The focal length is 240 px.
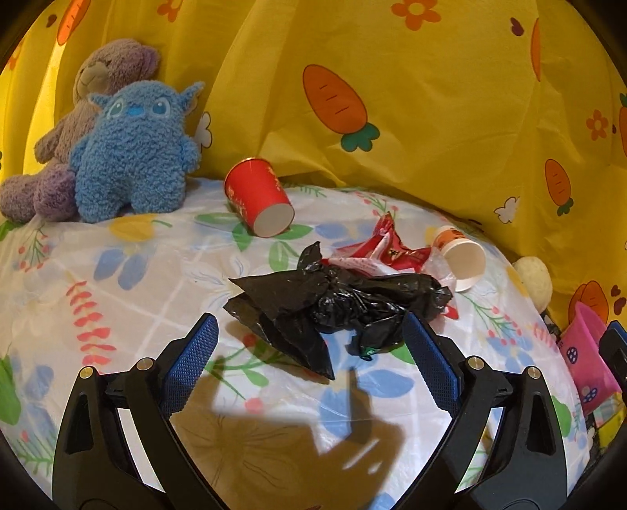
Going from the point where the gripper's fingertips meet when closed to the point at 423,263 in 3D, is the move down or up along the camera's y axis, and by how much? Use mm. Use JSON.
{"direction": "up", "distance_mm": 21}

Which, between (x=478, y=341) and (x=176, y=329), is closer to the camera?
(x=176, y=329)

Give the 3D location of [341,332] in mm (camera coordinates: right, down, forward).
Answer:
(26, 70, 196)

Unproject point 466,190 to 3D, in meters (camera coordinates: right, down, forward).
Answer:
(0.264, -0.101, 0.332)

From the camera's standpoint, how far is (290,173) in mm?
349

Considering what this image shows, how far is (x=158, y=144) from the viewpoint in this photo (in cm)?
23.0

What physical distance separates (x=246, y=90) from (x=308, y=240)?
204 millimetres

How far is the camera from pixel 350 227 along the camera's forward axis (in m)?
0.33

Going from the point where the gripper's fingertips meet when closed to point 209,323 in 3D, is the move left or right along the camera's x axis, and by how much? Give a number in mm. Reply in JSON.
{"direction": "left", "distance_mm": 47}

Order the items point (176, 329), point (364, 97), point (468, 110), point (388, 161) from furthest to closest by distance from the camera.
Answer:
1. point (388, 161)
2. point (364, 97)
3. point (468, 110)
4. point (176, 329)

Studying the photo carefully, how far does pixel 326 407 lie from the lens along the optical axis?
0.459ft

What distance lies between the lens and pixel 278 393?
0.467ft

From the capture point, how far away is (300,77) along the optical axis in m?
0.28

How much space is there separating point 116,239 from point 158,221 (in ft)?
0.19

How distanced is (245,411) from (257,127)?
0.29m

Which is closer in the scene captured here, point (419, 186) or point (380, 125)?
point (380, 125)

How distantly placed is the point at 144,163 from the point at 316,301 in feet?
0.83

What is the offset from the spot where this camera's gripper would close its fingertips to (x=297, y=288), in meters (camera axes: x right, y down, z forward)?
(-0.009, -0.007, 0.039)

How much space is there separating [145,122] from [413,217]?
1.386 ft

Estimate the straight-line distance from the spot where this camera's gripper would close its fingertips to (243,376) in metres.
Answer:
0.07

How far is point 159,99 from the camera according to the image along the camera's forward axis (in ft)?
0.73

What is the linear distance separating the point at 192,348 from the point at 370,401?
134 mm

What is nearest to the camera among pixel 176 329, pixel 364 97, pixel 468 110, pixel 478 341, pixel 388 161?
pixel 176 329

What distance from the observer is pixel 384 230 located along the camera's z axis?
191 millimetres

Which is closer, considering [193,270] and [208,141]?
[193,270]

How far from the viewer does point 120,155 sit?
20.0 centimetres

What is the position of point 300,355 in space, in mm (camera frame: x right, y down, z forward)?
(-6, 67, 143)
